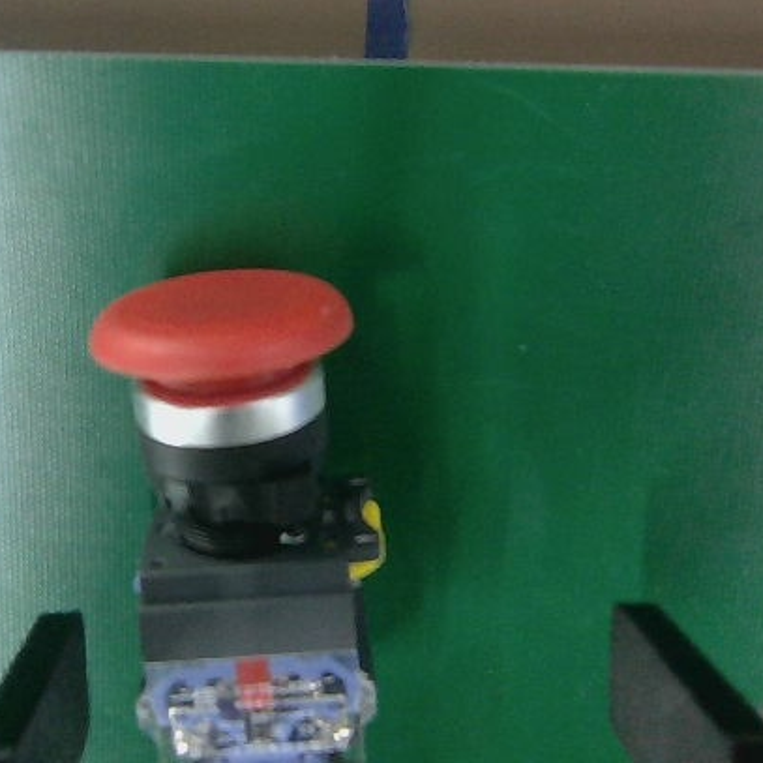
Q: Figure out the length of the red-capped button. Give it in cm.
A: 4.1
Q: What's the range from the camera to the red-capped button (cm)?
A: 12.8
